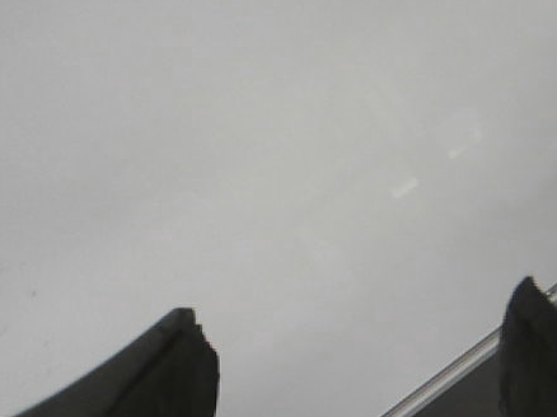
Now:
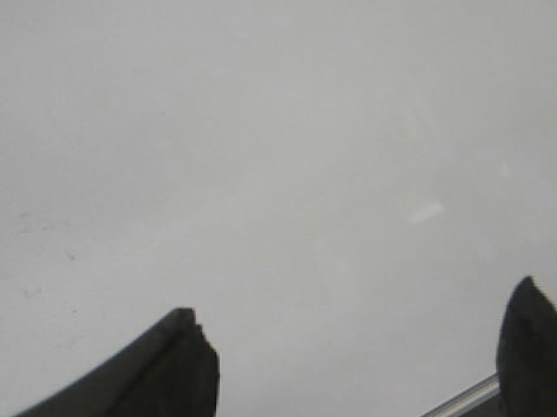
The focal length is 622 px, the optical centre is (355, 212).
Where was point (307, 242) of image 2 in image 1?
[284, 231]
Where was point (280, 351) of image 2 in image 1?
[271, 341]
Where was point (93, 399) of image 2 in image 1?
on the gripper
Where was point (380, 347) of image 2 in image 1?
[371, 325]
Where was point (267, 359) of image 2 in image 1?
[260, 350]
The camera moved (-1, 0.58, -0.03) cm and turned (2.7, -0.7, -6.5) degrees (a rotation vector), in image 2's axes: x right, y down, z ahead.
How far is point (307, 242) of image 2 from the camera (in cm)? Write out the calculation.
Match in image 1: (284, 231)
Lens distortion: small
Corrected for the turn = (284, 231) rotated by (-2.7, 0.7, 6.5) degrees = (288, 253)
Parallax in x = 288 − 307 = -19 px
Pixels from centre = 288 − 355 = -67 px
Depth = (focal length × move right − pixels from centre × move ahead) / parallax = (622 × (-1) − (-67) × (-0.03)) / (-19) = (-622 − 2.01) / (-19) = -624.01 / (-19) = 32.8 cm
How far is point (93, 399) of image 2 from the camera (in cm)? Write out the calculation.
Match in image 1: it moves with the camera, so can't triangulate
Depth by eye ≈ 8.1 cm
